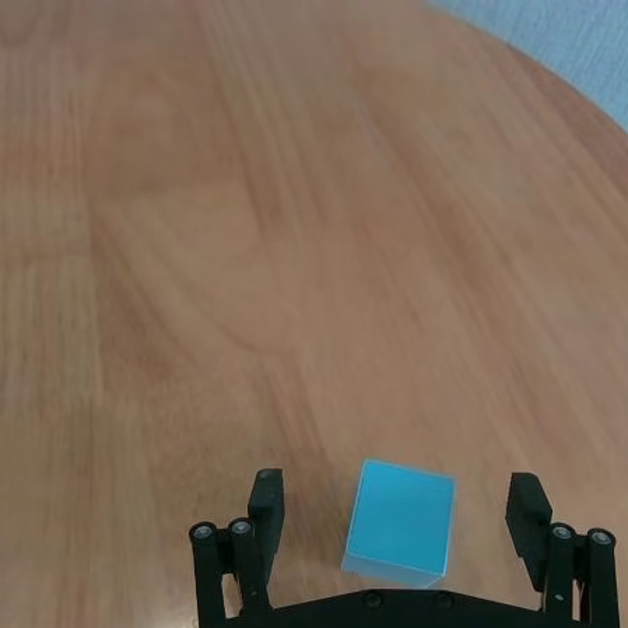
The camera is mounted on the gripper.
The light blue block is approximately 3.1 cm in width.
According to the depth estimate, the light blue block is 16.9 cm from the camera.
